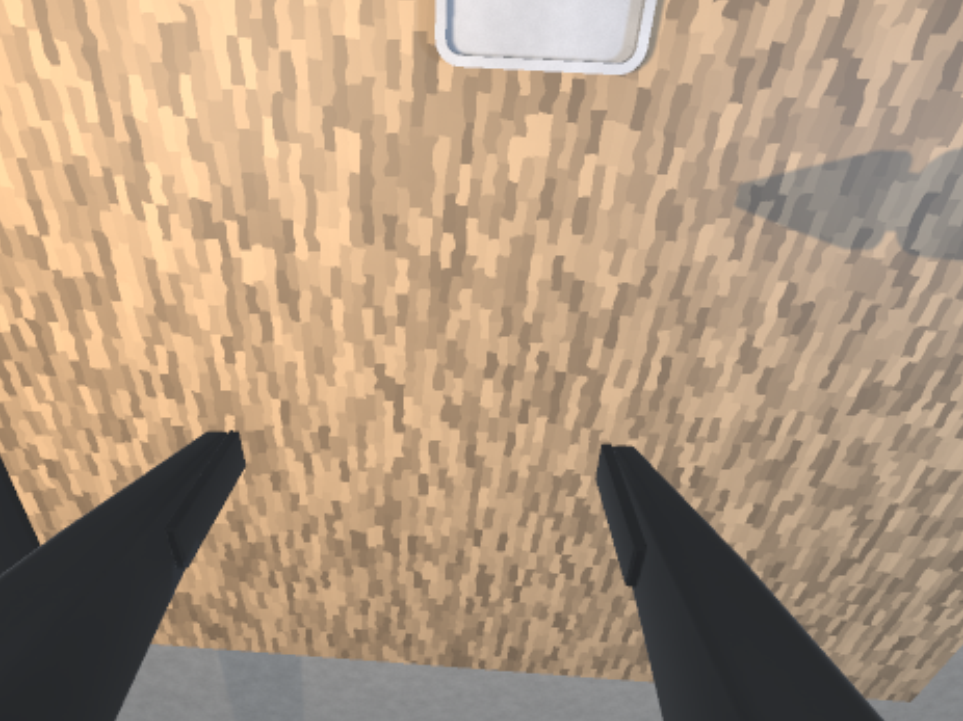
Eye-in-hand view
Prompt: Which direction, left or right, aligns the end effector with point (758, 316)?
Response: Right

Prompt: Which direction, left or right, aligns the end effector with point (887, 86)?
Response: Right

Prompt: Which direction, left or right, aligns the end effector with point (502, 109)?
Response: Right

